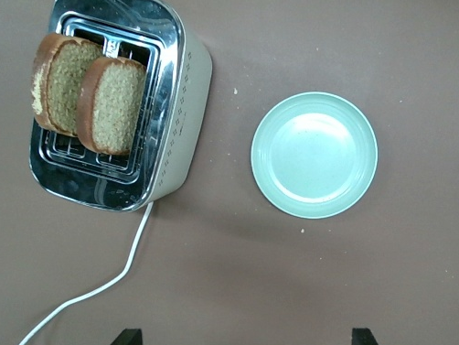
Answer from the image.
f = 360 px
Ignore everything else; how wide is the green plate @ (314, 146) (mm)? 196 millimeters
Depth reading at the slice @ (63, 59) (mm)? 360 millimeters
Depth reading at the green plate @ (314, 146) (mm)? 568 millimeters
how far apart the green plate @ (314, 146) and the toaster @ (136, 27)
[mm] 302 millimeters
